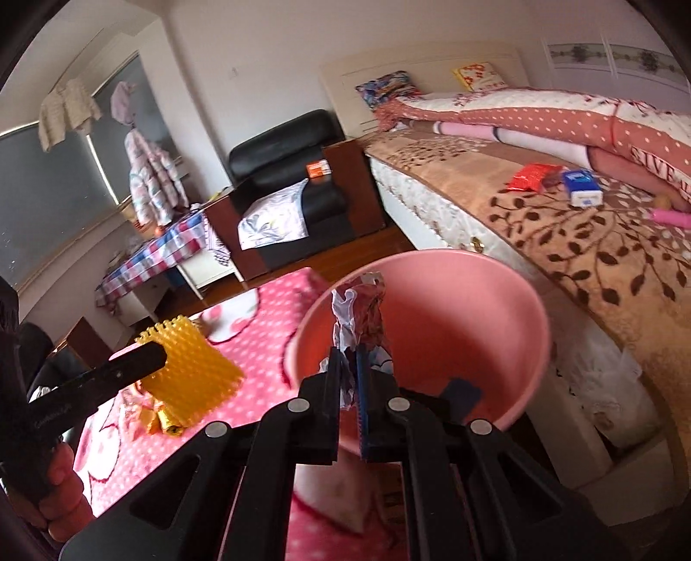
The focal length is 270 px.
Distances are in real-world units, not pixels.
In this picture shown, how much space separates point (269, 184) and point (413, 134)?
1.006m

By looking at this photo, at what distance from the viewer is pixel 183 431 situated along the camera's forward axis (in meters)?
0.233

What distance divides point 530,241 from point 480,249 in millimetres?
189

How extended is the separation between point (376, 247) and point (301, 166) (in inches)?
29.91

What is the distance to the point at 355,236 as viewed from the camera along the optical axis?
1483 millimetres

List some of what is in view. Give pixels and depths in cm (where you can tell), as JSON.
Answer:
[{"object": "pink bin", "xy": [467, 310], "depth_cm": 29.4}, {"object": "dark blue scrap", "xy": [462, 395], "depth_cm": 35.1}, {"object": "yellow bumpy foam sheet", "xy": [194, 376]}]

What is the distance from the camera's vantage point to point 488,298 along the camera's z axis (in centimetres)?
25.9

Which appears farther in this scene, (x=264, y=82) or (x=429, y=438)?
(x=264, y=82)

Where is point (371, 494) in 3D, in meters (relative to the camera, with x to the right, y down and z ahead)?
(0.025, 0.209, 0.199)

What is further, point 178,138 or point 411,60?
point 178,138

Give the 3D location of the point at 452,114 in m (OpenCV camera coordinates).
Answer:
(0.377, -0.593, 0.760)

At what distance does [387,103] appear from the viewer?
4.259 ft

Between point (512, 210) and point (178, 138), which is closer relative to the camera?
point (512, 210)

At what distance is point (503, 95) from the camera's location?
0.484 m

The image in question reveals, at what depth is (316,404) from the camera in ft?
0.260

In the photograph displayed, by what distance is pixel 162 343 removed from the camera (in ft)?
0.487

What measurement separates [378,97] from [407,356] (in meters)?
1.736

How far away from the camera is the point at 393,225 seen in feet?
4.874
